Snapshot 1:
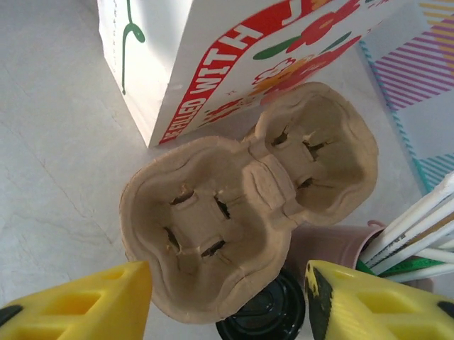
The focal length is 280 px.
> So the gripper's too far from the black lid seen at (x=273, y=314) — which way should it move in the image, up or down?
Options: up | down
down
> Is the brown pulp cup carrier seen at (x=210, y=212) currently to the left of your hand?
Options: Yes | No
Yes
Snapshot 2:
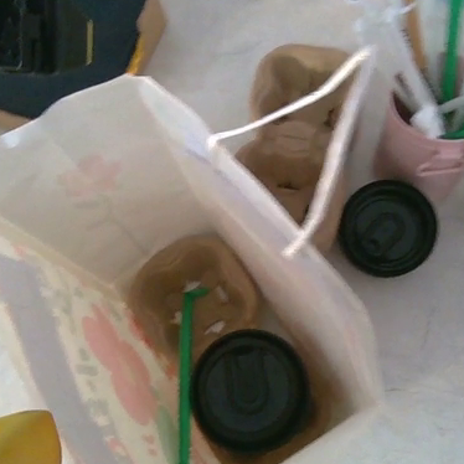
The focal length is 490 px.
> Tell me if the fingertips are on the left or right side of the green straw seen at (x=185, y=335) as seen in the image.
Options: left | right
right
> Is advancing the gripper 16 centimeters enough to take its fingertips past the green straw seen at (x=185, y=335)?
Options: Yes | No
No
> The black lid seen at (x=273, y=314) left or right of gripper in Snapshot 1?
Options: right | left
right
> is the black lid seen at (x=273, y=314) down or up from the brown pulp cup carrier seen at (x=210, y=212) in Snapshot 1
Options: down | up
down
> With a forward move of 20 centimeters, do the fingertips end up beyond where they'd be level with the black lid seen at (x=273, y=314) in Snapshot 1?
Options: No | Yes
Yes
